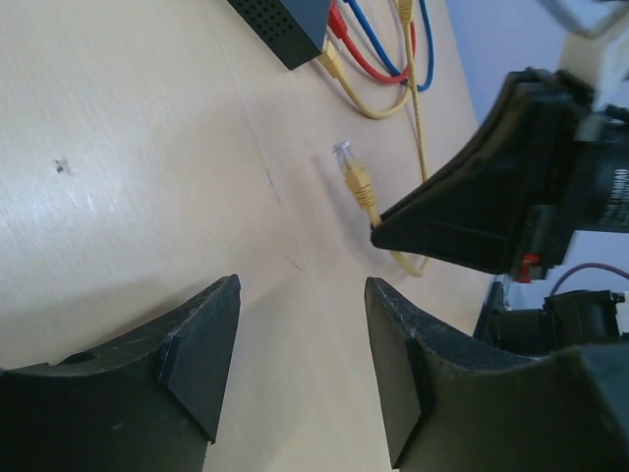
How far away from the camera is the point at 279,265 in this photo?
0.684 feet

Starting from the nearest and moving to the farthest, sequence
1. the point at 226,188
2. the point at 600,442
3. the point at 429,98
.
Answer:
1. the point at 600,442
2. the point at 226,188
3. the point at 429,98

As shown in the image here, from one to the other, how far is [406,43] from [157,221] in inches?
14.69

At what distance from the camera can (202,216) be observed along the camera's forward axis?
172mm

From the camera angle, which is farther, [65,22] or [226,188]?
[226,188]

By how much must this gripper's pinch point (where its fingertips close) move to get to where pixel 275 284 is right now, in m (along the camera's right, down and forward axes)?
(-0.016, 0.007, 0.054)

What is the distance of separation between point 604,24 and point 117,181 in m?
0.203

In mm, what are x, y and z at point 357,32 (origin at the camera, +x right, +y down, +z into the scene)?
(35, -184, 336)

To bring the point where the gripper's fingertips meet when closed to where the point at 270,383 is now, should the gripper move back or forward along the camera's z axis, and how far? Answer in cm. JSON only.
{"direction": "forward", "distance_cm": 4.0}

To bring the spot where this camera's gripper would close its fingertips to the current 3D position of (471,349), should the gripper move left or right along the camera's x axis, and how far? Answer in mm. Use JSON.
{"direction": "right", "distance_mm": 37}

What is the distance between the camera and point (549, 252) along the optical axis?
0.193m

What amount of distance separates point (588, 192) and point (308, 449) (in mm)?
187

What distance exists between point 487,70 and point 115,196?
0.692m

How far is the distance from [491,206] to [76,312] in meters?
0.193

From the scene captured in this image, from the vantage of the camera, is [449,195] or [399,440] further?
[449,195]

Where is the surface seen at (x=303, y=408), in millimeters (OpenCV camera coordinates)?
(-8, 89, 205)

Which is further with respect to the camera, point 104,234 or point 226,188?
point 226,188

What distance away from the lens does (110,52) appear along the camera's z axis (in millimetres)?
149

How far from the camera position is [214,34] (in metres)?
0.196

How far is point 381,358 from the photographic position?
4.62 inches

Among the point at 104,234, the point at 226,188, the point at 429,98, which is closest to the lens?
the point at 104,234

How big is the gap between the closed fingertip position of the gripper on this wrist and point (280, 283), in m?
0.059

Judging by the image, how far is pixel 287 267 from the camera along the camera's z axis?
0.214m

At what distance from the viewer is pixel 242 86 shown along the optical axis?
20.7 cm

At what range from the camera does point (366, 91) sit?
33.1 centimetres

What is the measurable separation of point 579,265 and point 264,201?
2.358 ft

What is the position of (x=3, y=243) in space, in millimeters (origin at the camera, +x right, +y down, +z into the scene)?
(-93, 1, 112)
